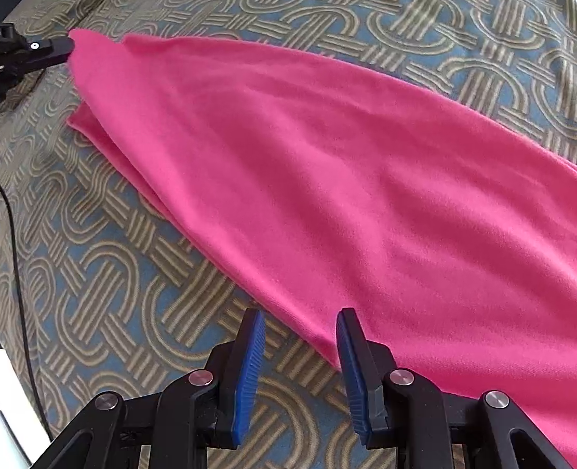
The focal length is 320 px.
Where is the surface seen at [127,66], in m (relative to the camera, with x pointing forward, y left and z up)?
(0.220, 0.138, 0.142)

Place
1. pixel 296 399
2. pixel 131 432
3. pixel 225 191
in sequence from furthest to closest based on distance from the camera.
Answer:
pixel 225 191, pixel 296 399, pixel 131 432

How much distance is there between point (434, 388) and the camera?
0.069m

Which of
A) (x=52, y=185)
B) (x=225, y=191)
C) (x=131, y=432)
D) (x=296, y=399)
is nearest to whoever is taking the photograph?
(x=131, y=432)

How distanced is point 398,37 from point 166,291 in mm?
217

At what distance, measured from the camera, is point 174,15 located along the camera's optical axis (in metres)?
0.250

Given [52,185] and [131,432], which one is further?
[52,185]

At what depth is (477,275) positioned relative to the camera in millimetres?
125

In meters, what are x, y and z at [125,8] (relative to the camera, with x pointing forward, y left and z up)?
(0.288, 0.206, 0.280)

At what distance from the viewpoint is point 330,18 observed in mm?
197

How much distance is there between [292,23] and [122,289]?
22.0cm

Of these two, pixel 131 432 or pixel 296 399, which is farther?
pixel 296 399

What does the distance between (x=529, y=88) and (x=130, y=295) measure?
0.283m

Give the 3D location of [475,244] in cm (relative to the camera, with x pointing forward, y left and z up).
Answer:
(12.7, -8.4, -0.5)

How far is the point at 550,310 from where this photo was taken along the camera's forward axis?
10.8 cm

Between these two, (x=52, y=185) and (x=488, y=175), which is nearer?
(x=488, y=175)

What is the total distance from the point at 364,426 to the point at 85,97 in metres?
0.286

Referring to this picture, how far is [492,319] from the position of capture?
117mm

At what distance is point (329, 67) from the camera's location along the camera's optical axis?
175 mm

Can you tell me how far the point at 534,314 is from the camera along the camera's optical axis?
0.111 meters

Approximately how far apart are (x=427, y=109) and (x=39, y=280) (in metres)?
0.295

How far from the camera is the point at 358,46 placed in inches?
7.22

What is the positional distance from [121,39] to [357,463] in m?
0.405
